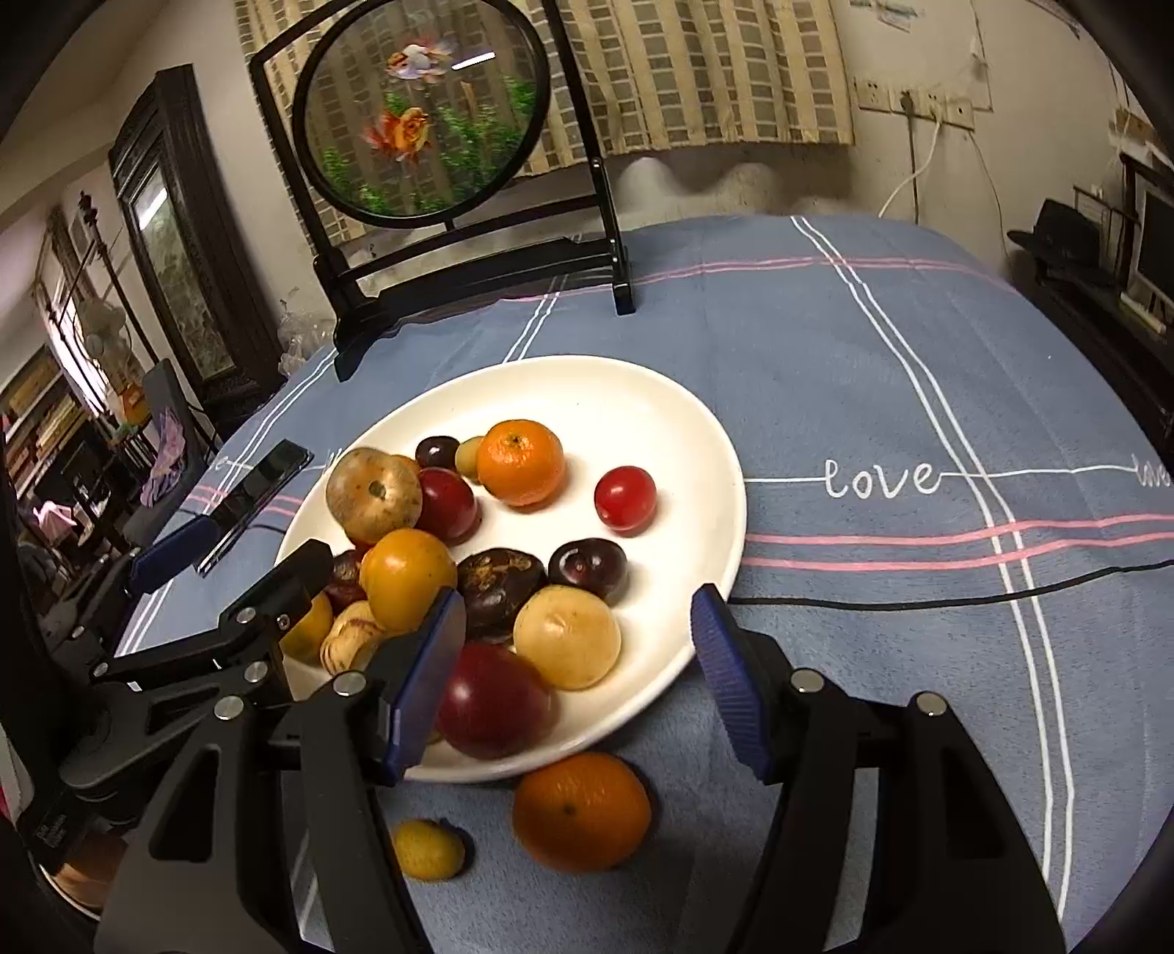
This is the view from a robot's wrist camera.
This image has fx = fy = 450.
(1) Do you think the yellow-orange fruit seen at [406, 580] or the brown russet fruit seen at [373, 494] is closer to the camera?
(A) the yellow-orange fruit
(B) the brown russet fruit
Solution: A
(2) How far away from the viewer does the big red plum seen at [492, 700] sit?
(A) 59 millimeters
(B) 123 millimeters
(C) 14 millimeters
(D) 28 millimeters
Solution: B
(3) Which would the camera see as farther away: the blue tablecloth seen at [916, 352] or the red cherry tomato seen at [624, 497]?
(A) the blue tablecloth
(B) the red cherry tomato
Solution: A
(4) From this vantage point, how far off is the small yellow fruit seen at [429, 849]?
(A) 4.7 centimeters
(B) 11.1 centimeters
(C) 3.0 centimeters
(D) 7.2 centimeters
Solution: B
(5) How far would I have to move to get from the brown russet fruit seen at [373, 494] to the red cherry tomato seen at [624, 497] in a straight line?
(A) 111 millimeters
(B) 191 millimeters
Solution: A
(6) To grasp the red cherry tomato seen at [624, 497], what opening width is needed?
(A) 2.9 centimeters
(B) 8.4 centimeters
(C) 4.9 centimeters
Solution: A
